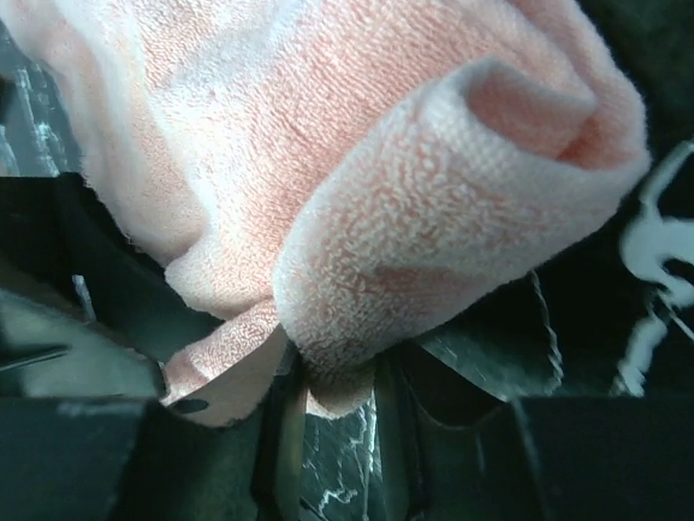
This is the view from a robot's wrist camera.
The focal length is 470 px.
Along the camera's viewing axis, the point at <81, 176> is 226 millimeters out.
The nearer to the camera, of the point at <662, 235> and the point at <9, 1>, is the point at <662, 235>.
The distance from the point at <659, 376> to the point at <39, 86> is 409 millimeters.
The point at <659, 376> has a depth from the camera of 103 millimeters.
